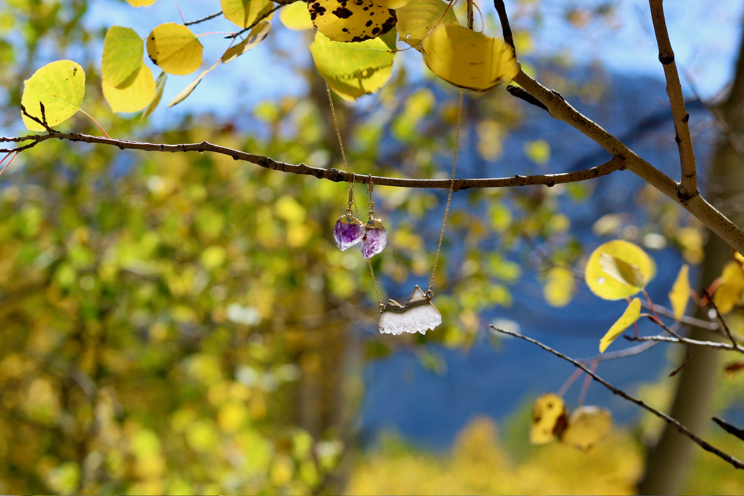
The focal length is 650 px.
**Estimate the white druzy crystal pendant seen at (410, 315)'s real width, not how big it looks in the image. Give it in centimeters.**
3.2 cm

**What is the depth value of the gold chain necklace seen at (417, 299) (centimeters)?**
35.5 cm

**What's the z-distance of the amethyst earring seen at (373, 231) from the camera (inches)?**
14.9 in

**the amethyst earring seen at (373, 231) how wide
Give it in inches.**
0.5 in

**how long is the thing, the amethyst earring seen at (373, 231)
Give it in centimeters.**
4.8 cm

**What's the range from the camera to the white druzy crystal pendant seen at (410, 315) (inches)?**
13.6 in

